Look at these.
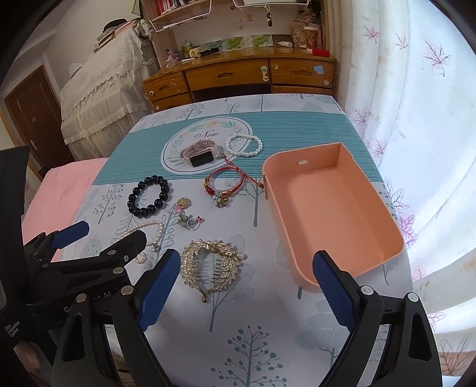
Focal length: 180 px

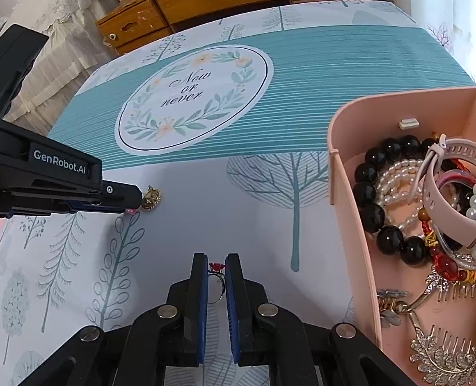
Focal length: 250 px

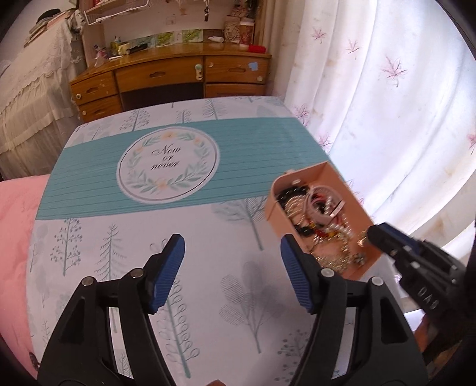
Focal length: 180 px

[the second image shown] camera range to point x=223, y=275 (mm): 145
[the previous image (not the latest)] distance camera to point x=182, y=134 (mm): 228
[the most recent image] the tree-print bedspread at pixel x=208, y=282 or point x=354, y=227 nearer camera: tree-print bedspread at pixel x=208, y=282
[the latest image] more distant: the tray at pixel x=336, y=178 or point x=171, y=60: point x=171, y=60
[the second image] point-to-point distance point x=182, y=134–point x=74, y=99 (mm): 394
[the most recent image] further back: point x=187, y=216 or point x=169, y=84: point x=169, y=84
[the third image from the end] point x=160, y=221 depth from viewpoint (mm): 261
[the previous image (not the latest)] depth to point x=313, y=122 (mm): 188
